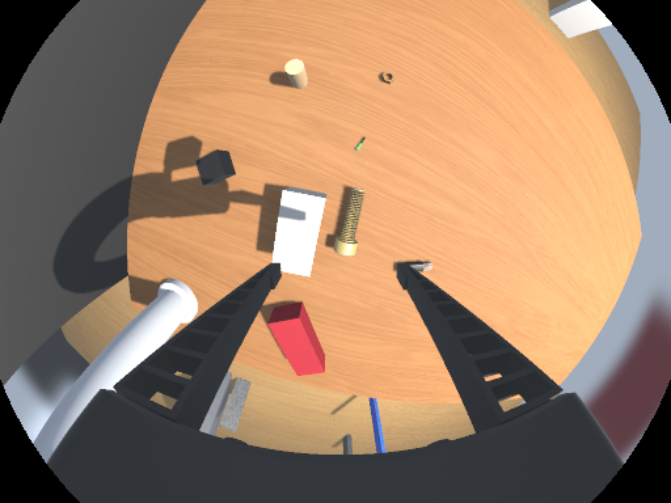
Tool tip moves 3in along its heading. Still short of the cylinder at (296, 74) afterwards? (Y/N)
Y
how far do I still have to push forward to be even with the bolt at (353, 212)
That'd be 6.1in.
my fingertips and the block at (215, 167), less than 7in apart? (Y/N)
N
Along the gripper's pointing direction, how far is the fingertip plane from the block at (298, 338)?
Roughly 5.3in.
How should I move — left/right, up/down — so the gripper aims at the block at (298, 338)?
Approximately 2.5in to the left and 6.9in down.
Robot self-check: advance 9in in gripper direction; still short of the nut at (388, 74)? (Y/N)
N
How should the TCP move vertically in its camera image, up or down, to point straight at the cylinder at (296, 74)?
The gripper should go up.
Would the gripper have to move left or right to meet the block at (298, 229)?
From what I can see, left.
